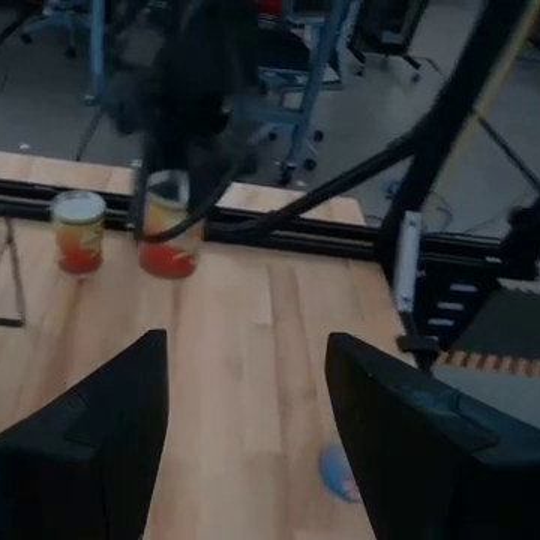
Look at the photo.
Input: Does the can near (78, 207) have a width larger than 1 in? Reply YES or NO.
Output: YES
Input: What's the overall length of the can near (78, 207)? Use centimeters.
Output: Probably 11.6 cm.
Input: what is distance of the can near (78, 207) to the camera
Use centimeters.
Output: Depth: 65.9 cm.
